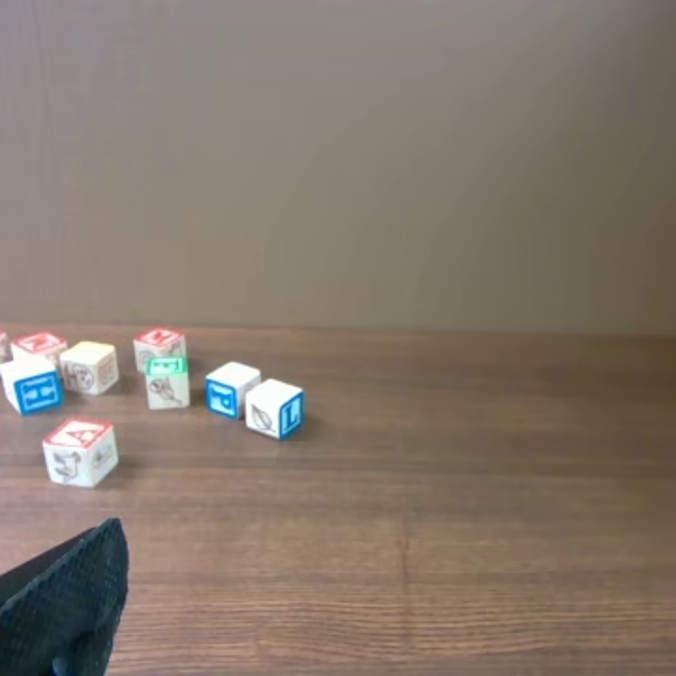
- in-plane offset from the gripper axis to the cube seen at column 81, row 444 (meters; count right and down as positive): -0.210, 0.144
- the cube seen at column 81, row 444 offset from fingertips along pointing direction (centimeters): 23.8
